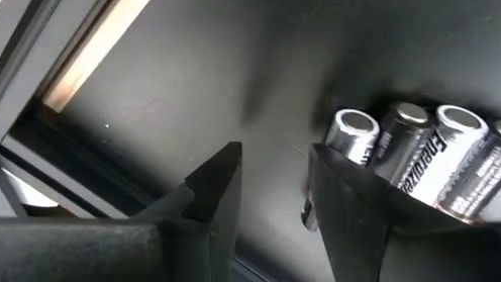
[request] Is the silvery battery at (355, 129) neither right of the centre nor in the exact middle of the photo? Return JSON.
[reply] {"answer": "no"}
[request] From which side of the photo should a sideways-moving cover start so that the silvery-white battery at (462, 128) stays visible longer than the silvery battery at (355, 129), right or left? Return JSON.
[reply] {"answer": "left"}
